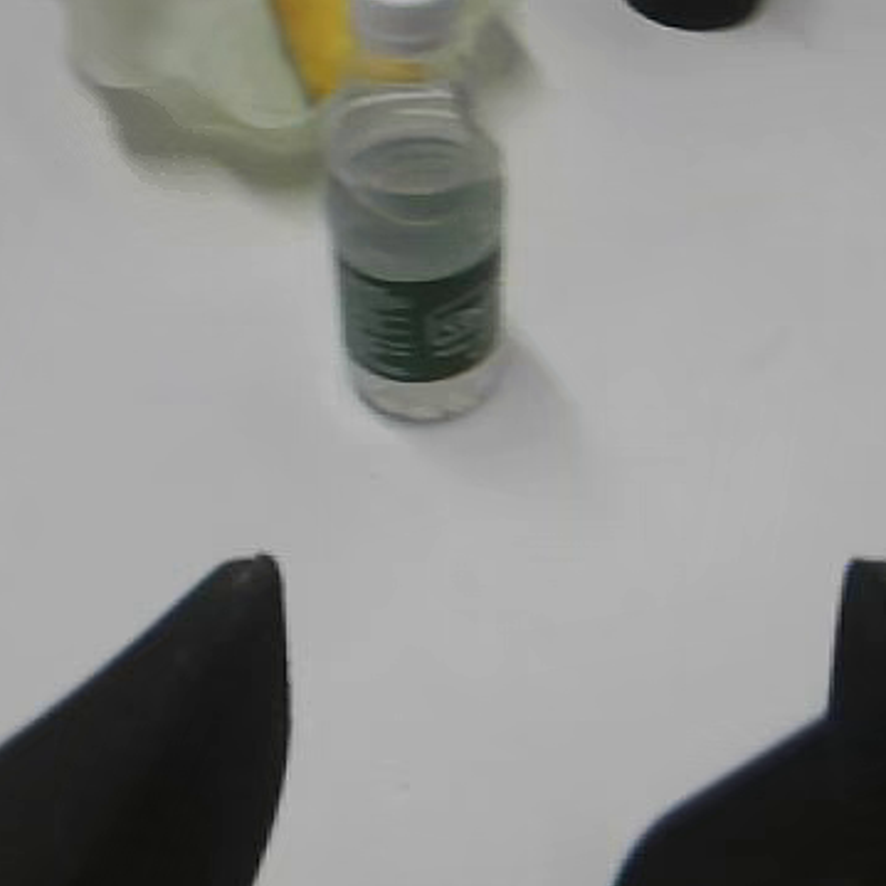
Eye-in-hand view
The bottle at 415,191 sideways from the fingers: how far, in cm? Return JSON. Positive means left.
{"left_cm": 3.7}
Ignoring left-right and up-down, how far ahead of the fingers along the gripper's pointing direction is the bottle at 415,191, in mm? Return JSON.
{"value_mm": 248}
